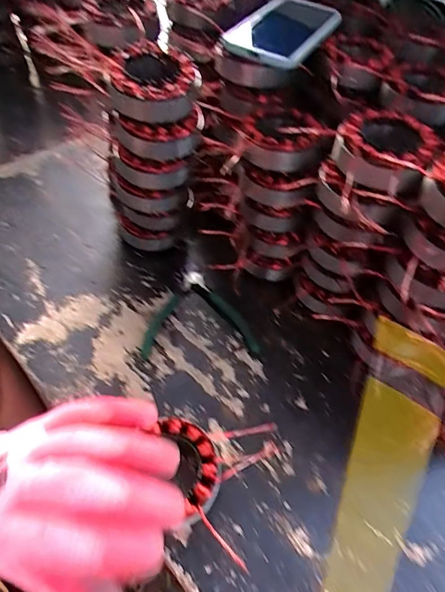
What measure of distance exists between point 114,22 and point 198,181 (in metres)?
0.208

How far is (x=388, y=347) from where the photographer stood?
17.45 inches

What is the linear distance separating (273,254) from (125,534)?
38.1 cm

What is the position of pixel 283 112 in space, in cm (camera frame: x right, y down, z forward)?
(7.0, -21.1, 45.5)

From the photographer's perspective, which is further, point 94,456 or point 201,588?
point 201,588

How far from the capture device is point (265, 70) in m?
0.435

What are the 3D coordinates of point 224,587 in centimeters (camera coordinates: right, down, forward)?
(0.2, 23.7, 32.2)

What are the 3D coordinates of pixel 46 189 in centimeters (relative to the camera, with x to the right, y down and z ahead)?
(-27.6, -16.7, 62.0)

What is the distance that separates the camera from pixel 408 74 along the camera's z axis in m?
0.443

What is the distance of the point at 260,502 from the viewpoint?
0.364 m

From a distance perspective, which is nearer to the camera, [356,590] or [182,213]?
[356,590]

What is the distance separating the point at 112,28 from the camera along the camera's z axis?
458 mm

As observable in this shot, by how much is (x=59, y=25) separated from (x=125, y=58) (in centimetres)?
13.0

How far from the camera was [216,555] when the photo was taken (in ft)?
1.099

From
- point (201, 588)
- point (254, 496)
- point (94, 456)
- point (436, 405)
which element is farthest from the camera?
point (436, 405)

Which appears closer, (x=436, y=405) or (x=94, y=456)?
(x=94, y=456)

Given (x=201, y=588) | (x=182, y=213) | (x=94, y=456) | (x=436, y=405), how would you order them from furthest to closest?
(x=182, y=213), (x=436, y=405), (x=201, y=588), (x=94, y=456)

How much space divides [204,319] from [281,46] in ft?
1.245

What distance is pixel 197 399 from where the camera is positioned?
1.392ft

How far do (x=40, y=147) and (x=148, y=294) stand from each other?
0.359m

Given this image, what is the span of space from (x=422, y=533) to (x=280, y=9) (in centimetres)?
60.2

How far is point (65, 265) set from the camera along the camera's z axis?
524 mm

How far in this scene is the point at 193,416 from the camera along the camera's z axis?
1.339 ft
